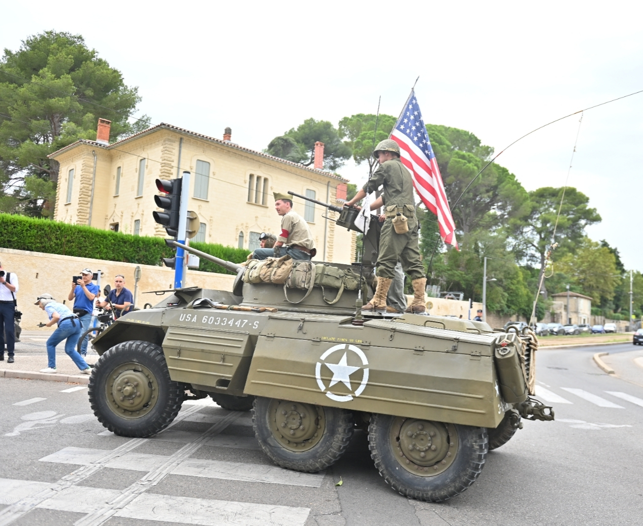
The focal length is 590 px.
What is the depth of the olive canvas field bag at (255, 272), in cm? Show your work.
Endpoints: (266, 259), (244, 282)
Actual span ≈ 34.7 cm
Span in the image = sqrt((266 - 244)^2 + (282 - 259)^2) = 32 px
Distance = focal length * actual span / span in the image = 590 * 34.7 / 32 = 639.8 cm
